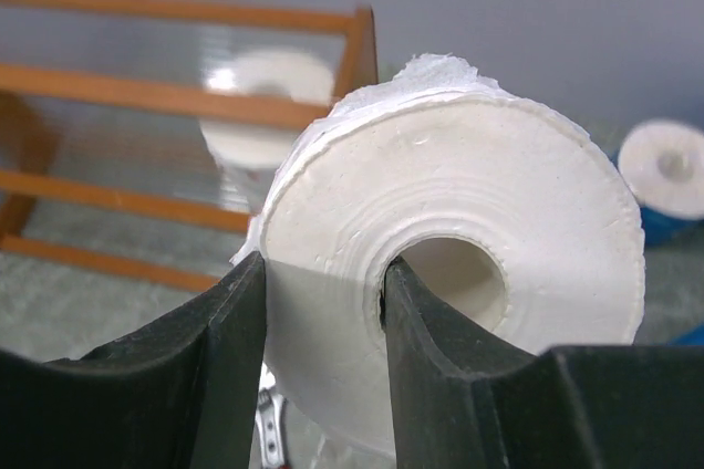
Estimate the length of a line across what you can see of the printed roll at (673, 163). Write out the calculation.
True span ≈ 11.7 cm
Edges: (657, 120), (695, 222)
Span in the image = sqrt((695 - 657)^2 + (222 - 120)^2) = 109 px
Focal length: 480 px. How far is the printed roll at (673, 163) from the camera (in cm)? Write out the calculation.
Depth = focal length * true span / span in the image = 480 * 11.7 / 109 = 51.5 cm
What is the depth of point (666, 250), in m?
0.557
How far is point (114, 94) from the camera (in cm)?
35.8
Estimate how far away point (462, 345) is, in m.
0.076
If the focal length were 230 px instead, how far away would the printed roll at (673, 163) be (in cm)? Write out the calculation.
Depth = focal length * true span / span in the image = 230 * 11.7 / 109 = 24.7 cm
